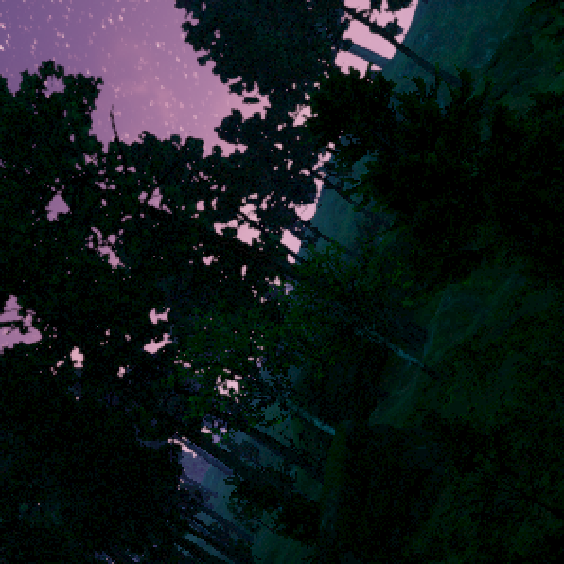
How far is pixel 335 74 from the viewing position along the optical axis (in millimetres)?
24797

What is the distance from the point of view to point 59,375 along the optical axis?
154ft

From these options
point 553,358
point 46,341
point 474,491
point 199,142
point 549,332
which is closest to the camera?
point 474,491

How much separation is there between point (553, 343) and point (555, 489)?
10.3 metres

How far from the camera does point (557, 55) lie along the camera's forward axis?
63.1m

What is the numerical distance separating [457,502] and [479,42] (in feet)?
228

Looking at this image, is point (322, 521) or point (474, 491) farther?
point (322, 521)

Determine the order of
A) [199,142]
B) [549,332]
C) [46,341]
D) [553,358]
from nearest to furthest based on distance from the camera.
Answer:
[553,358]
[549,332]
[46,341]
[199,142]

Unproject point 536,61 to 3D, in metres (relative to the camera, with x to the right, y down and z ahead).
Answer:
(22.99, -19.41, 64.39)

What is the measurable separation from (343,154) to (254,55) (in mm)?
47724

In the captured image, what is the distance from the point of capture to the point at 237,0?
78920mm

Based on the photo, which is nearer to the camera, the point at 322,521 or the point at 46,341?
the point at 322,521

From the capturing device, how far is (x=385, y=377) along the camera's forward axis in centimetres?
5957

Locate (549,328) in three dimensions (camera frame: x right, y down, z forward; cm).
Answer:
(1155, 232, 2821)

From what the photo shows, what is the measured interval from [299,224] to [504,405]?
57810 millimetres

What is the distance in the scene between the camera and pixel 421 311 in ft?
192

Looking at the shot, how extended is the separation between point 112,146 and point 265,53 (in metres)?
21.4

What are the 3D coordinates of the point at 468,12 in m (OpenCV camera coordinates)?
(22.84, -32.85, 88.39)

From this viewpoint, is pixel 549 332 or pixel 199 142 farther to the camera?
pixel 199 142

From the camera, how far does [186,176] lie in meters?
69.0

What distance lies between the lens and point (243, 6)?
79702 mm

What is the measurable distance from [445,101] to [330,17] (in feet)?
57.9

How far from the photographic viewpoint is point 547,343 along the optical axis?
1073 inches
